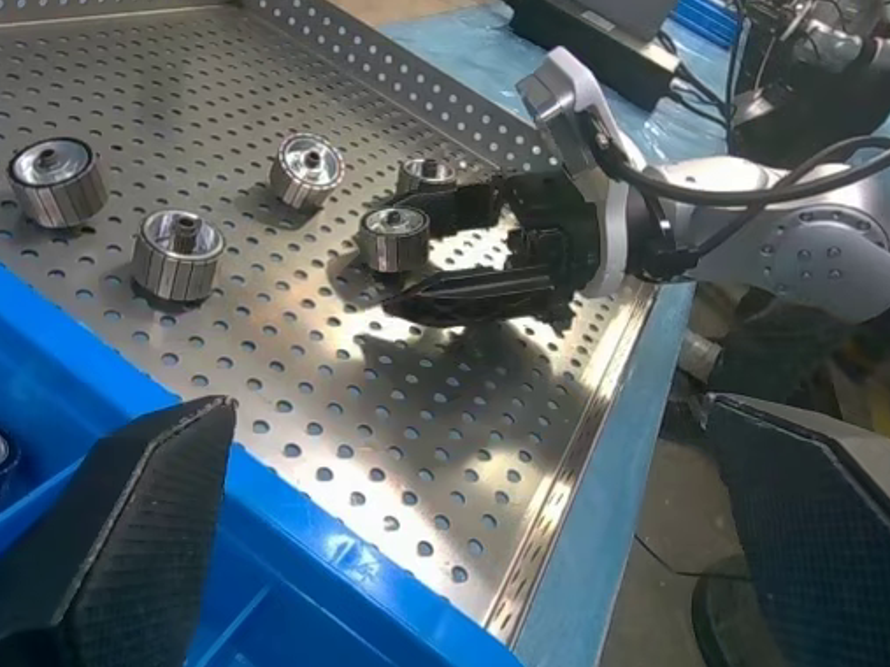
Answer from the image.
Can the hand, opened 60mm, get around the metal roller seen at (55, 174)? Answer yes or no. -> yes
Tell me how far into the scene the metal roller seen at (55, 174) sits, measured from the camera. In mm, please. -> 276mm
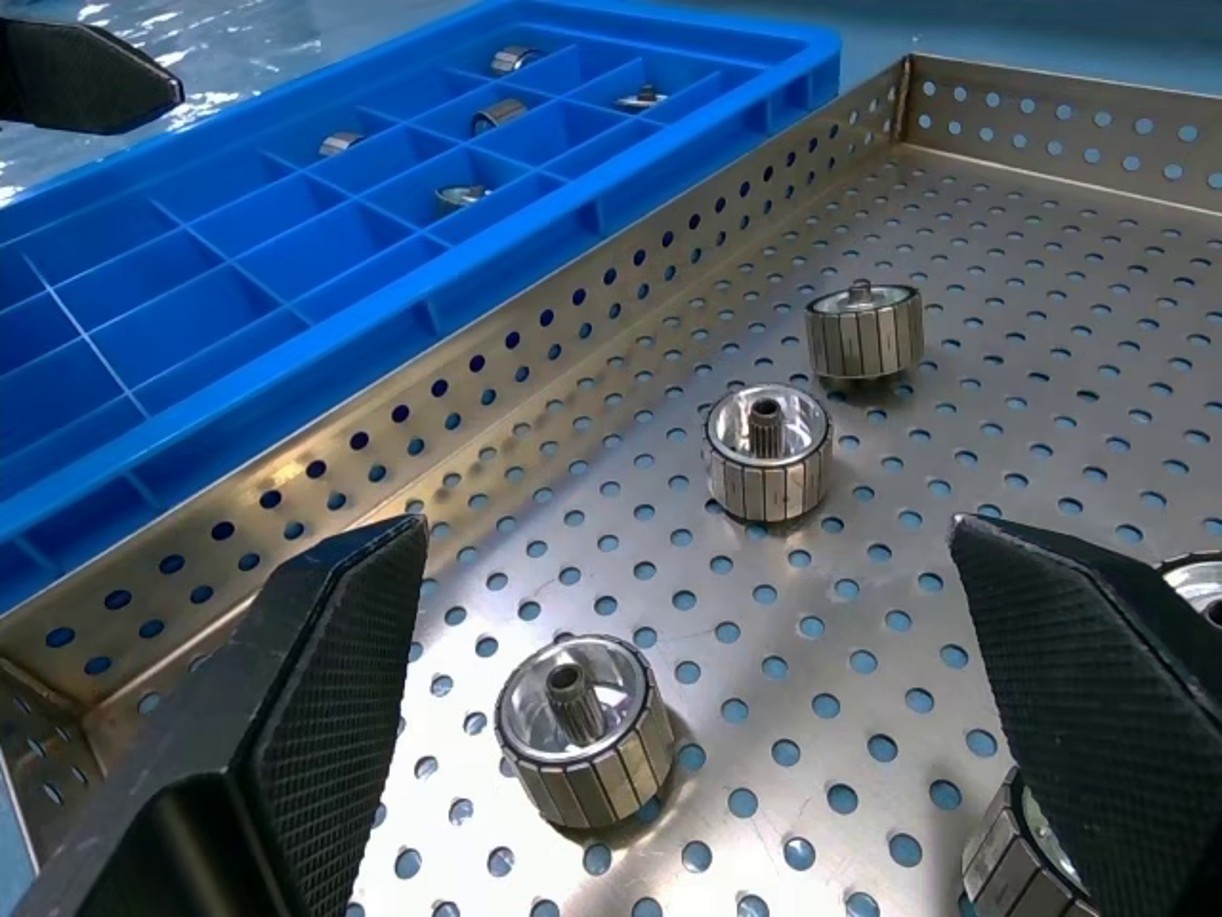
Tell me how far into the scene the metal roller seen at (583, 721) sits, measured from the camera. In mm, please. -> 150mm
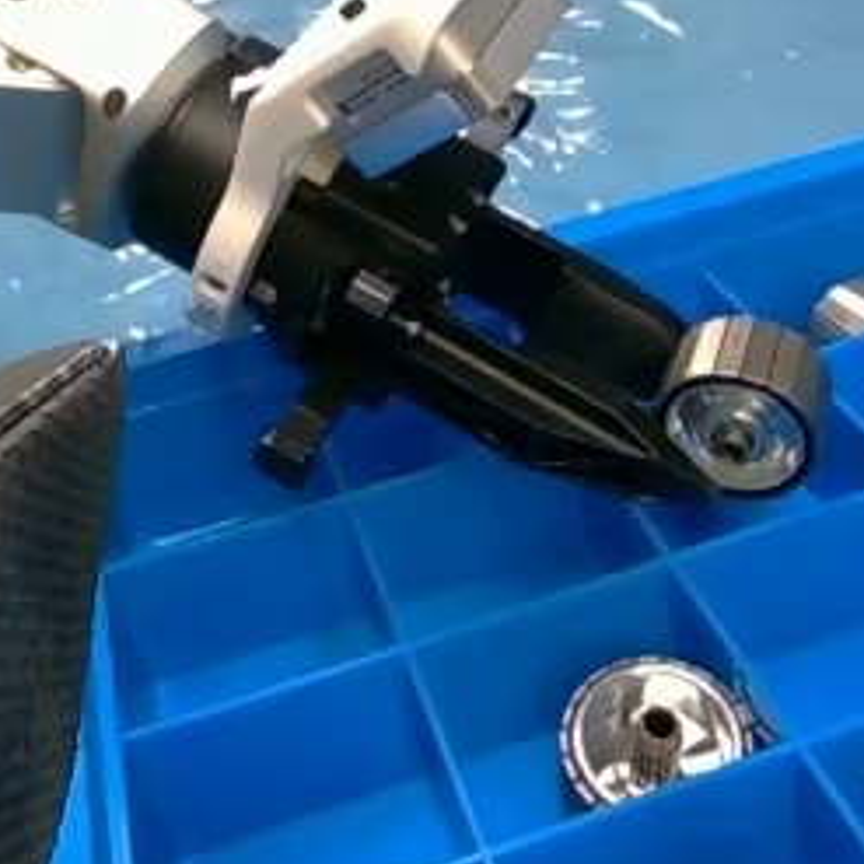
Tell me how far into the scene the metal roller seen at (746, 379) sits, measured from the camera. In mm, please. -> 272mm
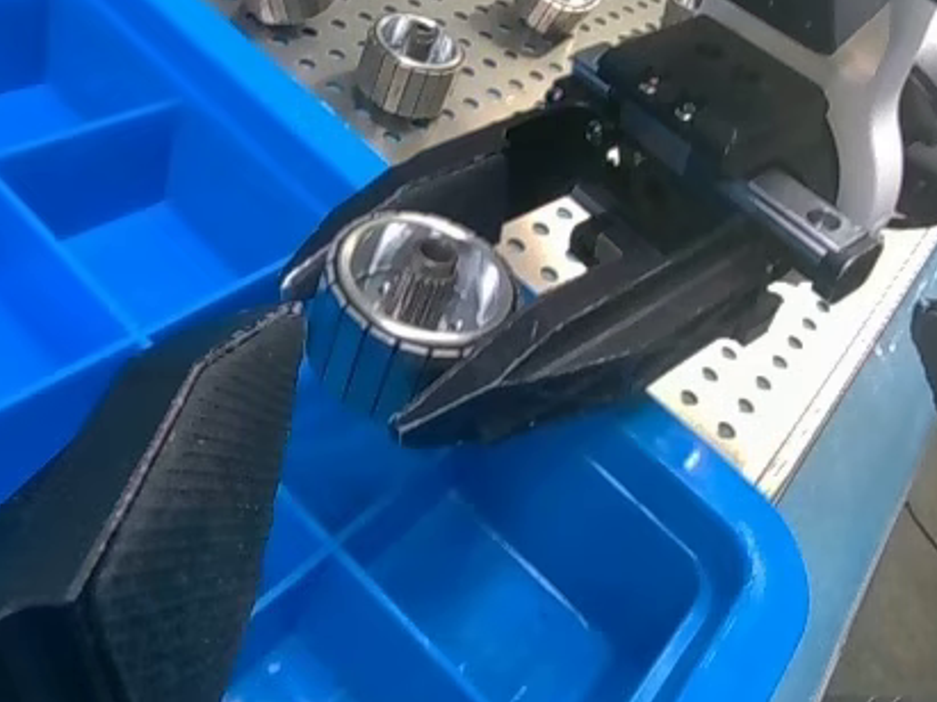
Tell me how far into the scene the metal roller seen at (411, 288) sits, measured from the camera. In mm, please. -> 155mm
